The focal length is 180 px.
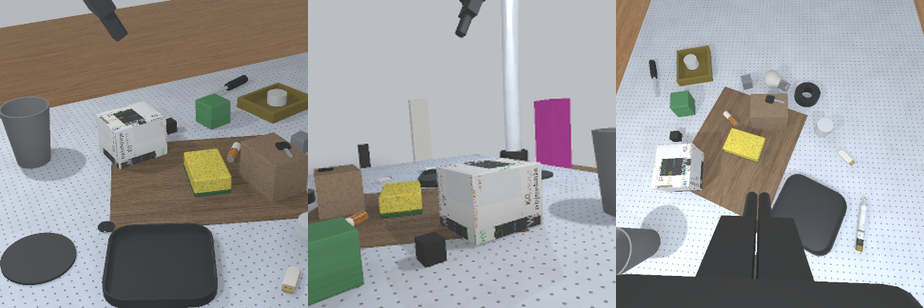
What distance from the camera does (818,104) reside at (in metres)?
0.505

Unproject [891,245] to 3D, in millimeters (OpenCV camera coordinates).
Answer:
(260, 196, 397)

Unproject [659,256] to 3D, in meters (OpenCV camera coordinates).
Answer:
(-0.250, 0.231, 0.384)

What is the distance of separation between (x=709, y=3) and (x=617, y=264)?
2.729 feet

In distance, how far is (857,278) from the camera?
1.239ft

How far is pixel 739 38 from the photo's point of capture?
58.5 centimetres

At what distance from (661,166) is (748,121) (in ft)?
0.792

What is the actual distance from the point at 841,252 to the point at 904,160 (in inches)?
10.70

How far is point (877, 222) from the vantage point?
1.349ft

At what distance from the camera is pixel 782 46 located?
0.573 meters

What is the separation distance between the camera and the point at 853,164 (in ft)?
1.485

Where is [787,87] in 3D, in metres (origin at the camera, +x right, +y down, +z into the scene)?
(0.046, -0.182, 0.490)

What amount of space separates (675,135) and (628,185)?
173 millimetres

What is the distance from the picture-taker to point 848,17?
0.609 m

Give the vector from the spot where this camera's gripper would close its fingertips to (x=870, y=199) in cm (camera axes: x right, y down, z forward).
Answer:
(24.2, 6.8, 28.3)

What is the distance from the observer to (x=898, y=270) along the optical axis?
38.3 centimetres

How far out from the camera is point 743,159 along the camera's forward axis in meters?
0.454

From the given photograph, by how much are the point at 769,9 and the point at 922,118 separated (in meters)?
0.593

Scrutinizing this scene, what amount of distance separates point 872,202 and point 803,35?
543 millimetres
